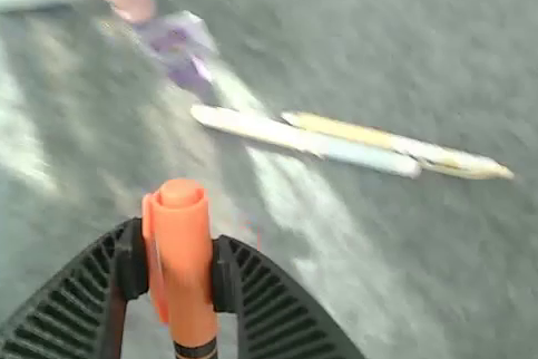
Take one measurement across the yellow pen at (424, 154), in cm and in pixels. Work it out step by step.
Physical span ≈ 15.1 cm
Opposite edges: (283, 118), (513, 178)
Span in pixels = √((513 - 283)² + (178 - 118)²) = 238 px
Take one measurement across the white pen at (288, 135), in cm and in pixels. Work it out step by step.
Physical span ≈ 15.2 cm
Opposite edges: (192, 109), (420, 171)
Span in pixels = √((420 - 192)² + (171 - 109)²) = 236 px
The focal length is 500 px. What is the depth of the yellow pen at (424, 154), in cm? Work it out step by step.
Depth = focal length · physical span / span in pixels = 500 · 15.1 / 238 = 31.7 cm
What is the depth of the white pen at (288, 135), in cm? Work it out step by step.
Depth = focal length · physical span / span in pixels = 500 · 15.2 / 236 = 32.2 cm
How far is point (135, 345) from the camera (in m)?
0.303
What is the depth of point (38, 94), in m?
0.330
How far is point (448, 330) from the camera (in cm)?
30.5
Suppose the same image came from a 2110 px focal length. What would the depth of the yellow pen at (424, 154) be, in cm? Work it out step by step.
Depth = focal length · physical span / span in pixels = 2110 · 15.1 / 238 = 133.9 cm
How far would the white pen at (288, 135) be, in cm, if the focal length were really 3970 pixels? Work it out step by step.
Depth = focal length · physical span / span in pixels = 3970 · 15.2 / 236 = 255.7 cm
